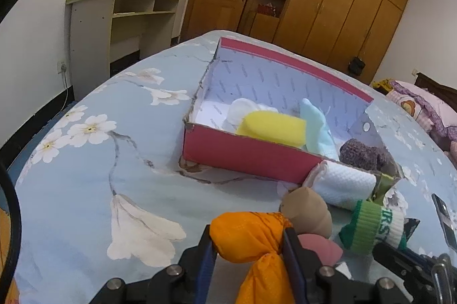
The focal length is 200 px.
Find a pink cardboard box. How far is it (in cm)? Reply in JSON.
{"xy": [243, 155], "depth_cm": 19.0}
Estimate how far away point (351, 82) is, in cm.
110.8
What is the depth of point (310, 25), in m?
2.047
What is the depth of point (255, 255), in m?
0.102
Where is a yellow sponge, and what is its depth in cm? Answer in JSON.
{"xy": [273, 124], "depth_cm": 17.0}
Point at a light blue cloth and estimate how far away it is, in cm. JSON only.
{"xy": [318, 129], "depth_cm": 22.2}
